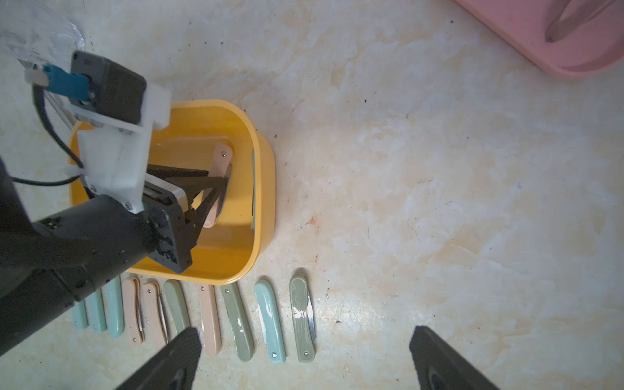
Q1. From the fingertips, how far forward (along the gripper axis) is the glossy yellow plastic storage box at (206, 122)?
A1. 0.190 meters

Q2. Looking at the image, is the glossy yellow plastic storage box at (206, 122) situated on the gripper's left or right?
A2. Left

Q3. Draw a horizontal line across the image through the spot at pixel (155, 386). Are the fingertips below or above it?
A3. Above

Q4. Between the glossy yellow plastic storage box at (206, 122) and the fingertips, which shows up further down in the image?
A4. The fingertips

